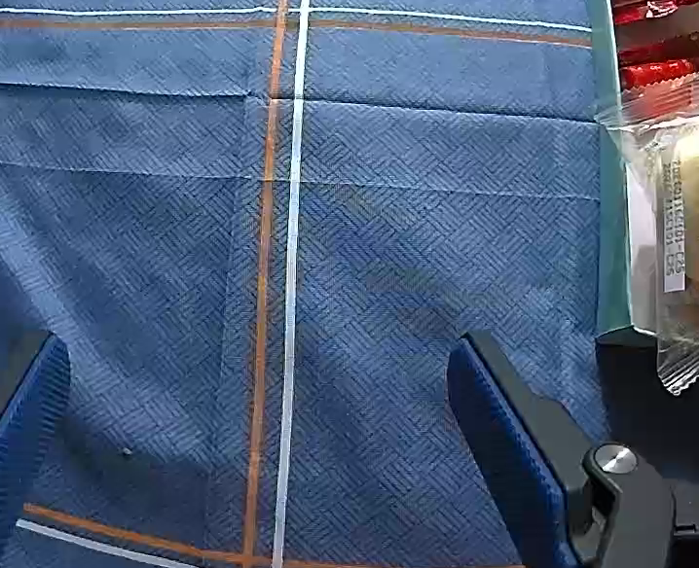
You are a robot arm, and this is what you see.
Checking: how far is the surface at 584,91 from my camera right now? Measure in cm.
I'd say 22.4 cm.
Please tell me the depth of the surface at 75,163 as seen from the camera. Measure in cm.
The depth is 21.5 cm.
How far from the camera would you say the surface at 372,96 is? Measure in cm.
Roughly 22.2 cm from the viewpoint.
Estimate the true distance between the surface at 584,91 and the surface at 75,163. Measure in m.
Straight line: 0.209 m.
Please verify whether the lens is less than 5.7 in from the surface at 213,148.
no
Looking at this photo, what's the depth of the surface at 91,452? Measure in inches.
7.6 in or so.
